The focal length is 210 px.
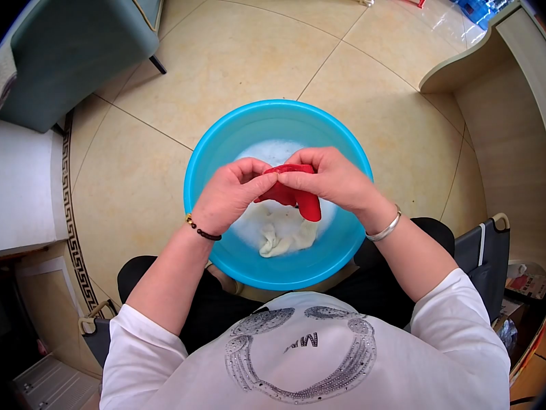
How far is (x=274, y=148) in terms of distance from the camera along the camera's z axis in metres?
0.494

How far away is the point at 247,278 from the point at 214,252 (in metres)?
0.078

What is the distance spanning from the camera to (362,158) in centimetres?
37.9

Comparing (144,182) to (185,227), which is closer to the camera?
(185,227)

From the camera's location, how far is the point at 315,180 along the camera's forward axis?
0.793ft

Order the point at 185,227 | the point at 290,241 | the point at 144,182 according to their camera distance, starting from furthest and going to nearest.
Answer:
the point at 144,182 → the point at 290,241 → the point at 185,227

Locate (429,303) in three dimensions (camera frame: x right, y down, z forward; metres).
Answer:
(0.214, 0.135, 0.205)

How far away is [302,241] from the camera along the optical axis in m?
0.483

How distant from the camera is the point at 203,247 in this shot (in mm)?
251

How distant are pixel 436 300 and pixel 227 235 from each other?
426 mm

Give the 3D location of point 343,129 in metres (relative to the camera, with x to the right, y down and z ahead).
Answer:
(0.137, -0.148, 0.376)

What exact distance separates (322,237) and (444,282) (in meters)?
0.301

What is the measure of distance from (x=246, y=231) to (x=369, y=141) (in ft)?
1.905

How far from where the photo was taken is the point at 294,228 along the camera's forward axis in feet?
1.613

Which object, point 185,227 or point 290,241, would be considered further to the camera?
point 290,241

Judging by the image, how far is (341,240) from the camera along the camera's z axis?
42.1 centimetres

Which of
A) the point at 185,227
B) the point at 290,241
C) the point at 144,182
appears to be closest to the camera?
the point at 185,227

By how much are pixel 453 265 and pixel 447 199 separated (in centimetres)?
76.6

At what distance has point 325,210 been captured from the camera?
1.622ft

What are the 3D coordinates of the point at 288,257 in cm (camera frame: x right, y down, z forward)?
(3.6, 11.7, 46.6)

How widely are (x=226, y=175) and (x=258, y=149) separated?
0.848 ft

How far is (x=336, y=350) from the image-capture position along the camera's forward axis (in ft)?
0.571
